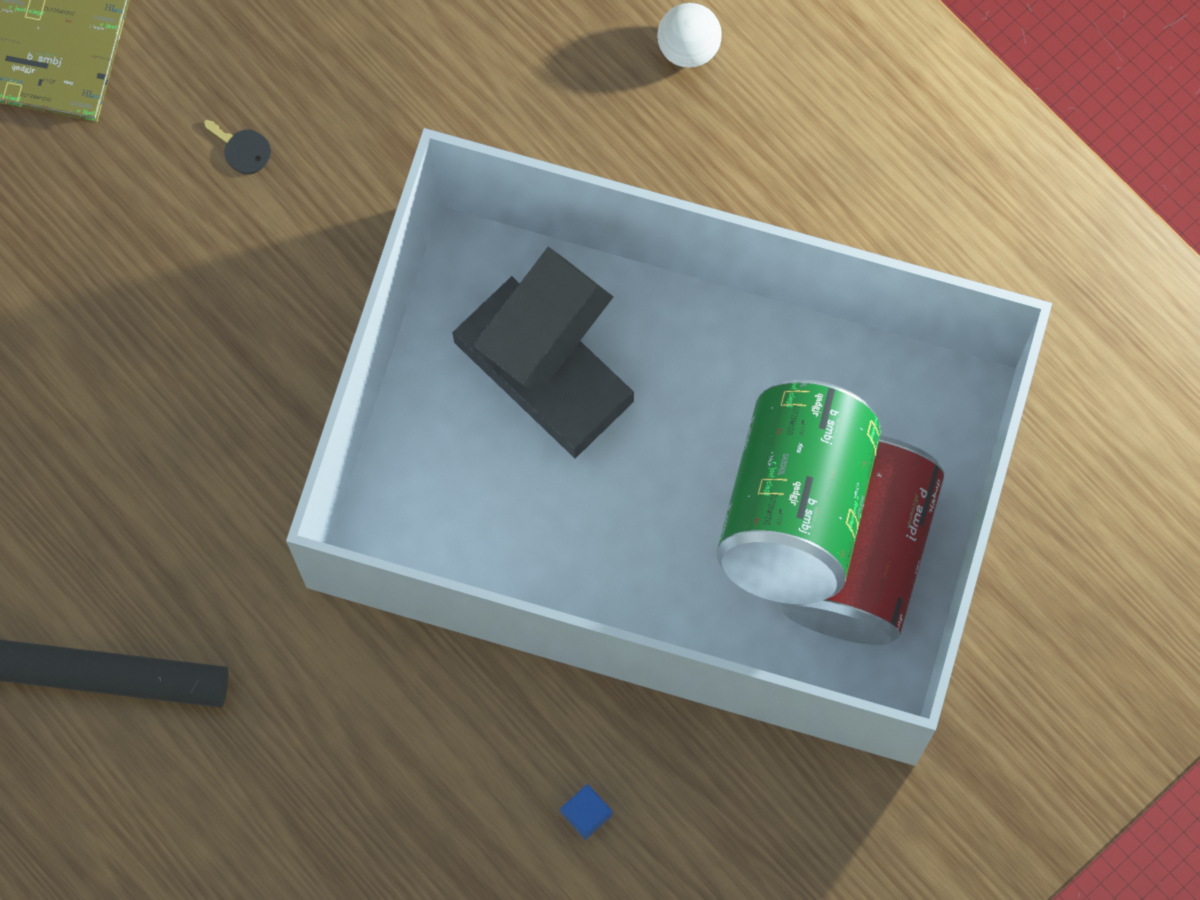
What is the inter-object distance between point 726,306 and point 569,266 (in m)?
0.121

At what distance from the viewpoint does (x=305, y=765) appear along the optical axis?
183.3 centimetres

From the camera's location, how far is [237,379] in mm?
1896

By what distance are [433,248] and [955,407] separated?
1.105ft

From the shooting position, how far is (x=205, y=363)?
1899mm

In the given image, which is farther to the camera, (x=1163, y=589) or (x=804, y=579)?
(x=1163, y=589)

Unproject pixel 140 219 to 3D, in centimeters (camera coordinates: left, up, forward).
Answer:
(28.7, 14.4, 192.4)

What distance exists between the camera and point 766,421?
1.753 m

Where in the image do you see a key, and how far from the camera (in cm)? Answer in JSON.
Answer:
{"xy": [243, 149], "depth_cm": 193.3}

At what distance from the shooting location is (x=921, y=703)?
1838 mm

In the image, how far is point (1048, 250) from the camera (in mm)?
1916

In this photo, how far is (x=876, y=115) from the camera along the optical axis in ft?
6.366

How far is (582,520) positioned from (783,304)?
0.606 ft

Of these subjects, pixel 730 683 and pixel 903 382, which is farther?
pixel 903 382

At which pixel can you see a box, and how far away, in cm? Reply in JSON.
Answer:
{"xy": [543, 320], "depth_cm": 183.2}

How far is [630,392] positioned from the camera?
186.5cm

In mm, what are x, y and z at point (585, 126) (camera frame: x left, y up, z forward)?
(9, 203, 1939)

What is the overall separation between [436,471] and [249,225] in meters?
0.199
